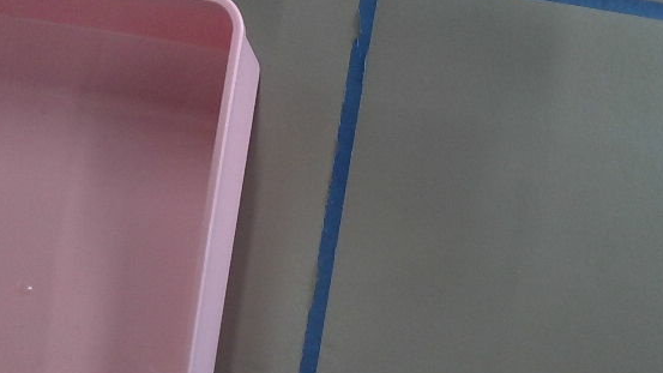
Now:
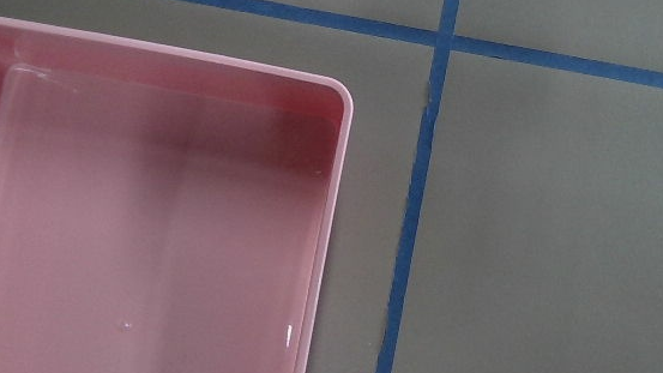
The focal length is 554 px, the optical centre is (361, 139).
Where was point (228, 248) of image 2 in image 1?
[138, 201]
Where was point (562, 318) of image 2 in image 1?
[508, 267]
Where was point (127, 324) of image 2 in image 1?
[30, 286]
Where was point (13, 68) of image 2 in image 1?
out of view
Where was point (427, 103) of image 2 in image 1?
[356, 35]
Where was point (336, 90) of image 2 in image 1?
[223, 7]
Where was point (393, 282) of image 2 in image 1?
[323, 233]
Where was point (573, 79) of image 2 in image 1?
[520, 4]
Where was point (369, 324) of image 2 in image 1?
[298, 279]
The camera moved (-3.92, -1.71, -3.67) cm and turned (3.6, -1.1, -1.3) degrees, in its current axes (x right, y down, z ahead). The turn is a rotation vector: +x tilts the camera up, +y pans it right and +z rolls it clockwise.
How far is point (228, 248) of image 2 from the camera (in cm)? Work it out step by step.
In image 1: (138, 201)
Lens distortion: small
With the camera's turn undone = (138, 201) rotated by (-3.6, 1.1, 1.3) degrees = (147, 231)
Parallax in x = 147 - 228 = -81 px
Pixels from centre = 147 - 361 = -214 px
Depth = (focal length * move right - pixels from centre * move ahead) / parallax = (554 * (-3.92) - (-214) * (-3.67)) / (-81) = (-2171.68 - 785.38) / (-81) = -2957.06 / (-81) = 36.5 cm
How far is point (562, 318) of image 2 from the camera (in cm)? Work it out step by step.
In image 1: (508, 267)
Lens distortion: small
With the camera's turn undone = (508, 267) rotated by (-3.6, 1.1, 1.3) degrees = (519, 309)
Parallax in x = 519 - 562 = -43 px
Pixels from centre = 519 - 361 = 158 px
Depth = (focal length * move right - pixels from centre * move ahead) / parallax = (554 * (-3.92) - 158 * (-3.67)) / (-43) = (-2171.68 - (-579.86)) / (-43) = -1591.82 / (-43) = 37.0 cm
